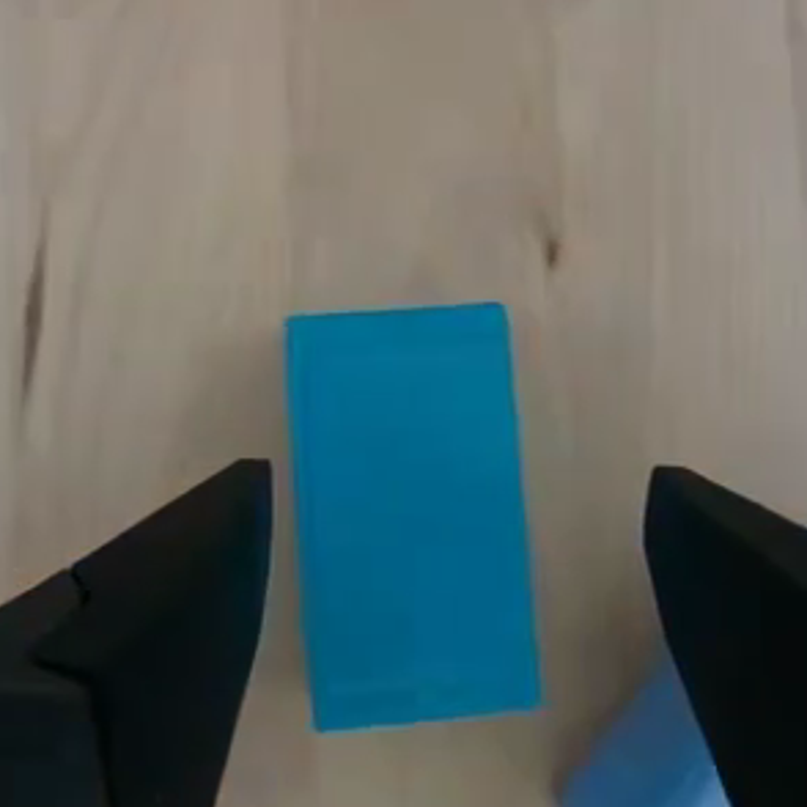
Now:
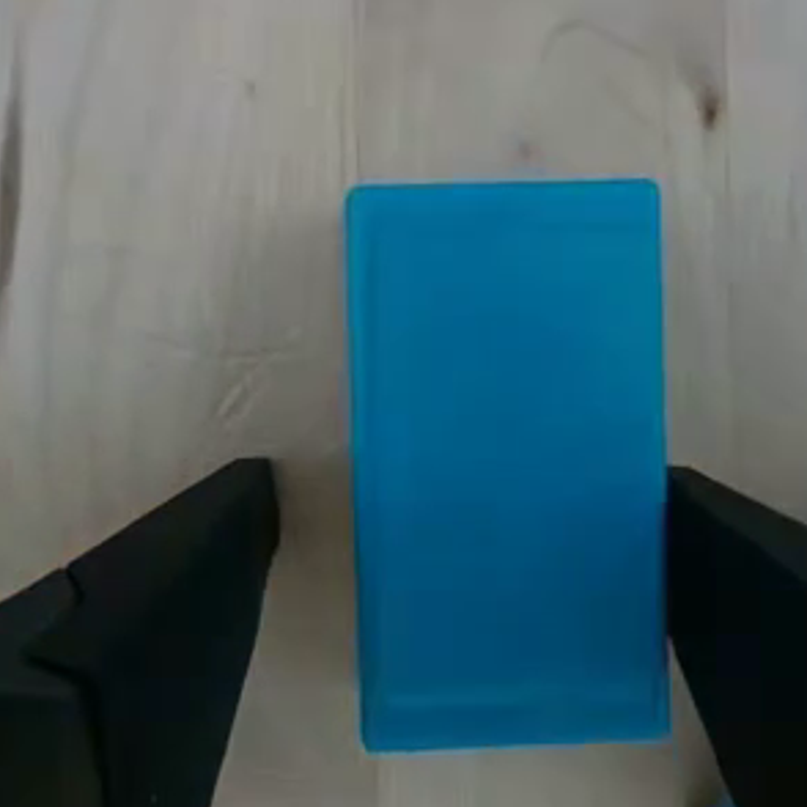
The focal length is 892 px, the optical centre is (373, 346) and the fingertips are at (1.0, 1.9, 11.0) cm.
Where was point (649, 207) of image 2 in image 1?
[501, 326]
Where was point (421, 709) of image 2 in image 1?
[354, 695]
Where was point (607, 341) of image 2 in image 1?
[468, 416]
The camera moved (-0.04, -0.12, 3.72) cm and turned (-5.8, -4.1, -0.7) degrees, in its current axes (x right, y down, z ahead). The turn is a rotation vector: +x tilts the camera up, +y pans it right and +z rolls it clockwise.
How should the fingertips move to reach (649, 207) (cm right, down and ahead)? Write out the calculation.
Match in image 1: (501, 326)
Lens distortion: small
Corrected for the turn = (501, 326) rotated by (5.8, 4.1, 0.7) degrees = (569, 236)
Shift in x = 569 - 649 = -80 px
Pixels from centre = 569 - 373 = 196 px
Depth = (focal length * move right - pixels from centre * move ahead) / shift = (892 * (-0.04) - 196 * 3.72) / (-80) = (-35.68 - 729.12) / (-80) = -764.8 / (-80) = 9.6 cm
Right of the camera = (x - centre x) * depth / focal length = (649 - 373) * 9.6 / 892 = 3.0 cm
Down from the camera = (y - centre y) * depth / focal length = (207 - 346) * 9.6 / 892 = -1.5 cm
From the fingertips = (right, down, depth) - fingertips = (3.0, -1.5, 9.6) - (1.0, 1.9, 11.0) = (2.0, -3.4, -1.4) cm
Is that point where the fingertips would close? no
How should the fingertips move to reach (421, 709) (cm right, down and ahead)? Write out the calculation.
Match in image 1: (354, 695)
Lens distortion: small
Corrected for the turn = (354, 695) rotated by (5.8, 4.1, 0.7) degrees = (414, 595)
Shift in y = 595 - 709 = -114 px
Pixels from centre = 595 - 346 = 249 px
Depth = (focal length * move down - pixels from centre * move ahead) / shift = (892 * (-0.12) - 249 * 3.72) / (-114) = (-107.04 - 926.28) / (-114) = -1033.32 / (-114) = 9.1 cm
Right of the camera = (x - centre x) * depth / focal length = (421 - 373) * 9.1 / 892 = 0.5 cm
Down from the camera = (y - centre y) * depth / focal length = (709 - 346) * 9.1 / 892 = 3.7 cm
From the fingertips = (right, down, depth) - fingertips = (0.5, 3.7, 9.1) - (1.0, 1.9, 11.0) = (-0.5, 1.8, -1.9) cm
Is that point where the fingertips would close? maybe
